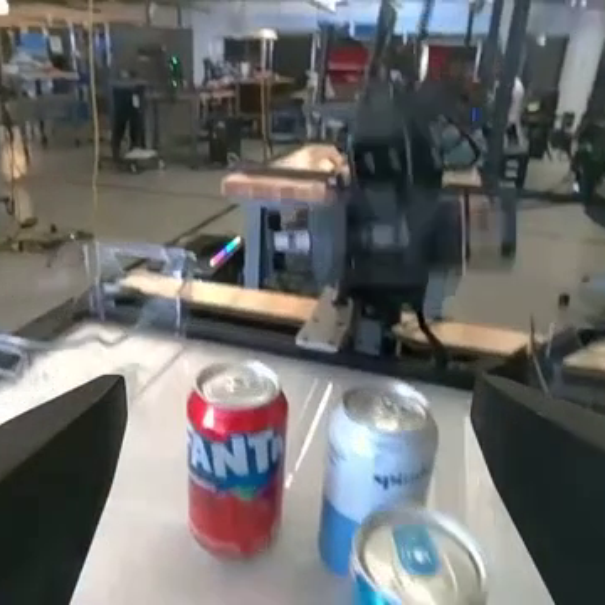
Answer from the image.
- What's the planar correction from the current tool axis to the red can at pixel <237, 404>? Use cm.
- 2.3 cm to the left and 11.3 cm down
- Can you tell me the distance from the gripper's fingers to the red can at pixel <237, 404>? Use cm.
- 22.6 cm
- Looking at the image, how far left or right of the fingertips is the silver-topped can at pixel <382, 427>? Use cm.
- 6.0 cm to the right
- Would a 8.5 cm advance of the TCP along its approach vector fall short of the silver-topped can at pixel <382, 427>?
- Yes
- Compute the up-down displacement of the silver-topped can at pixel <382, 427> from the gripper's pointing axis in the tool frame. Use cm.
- 11.5 cm down
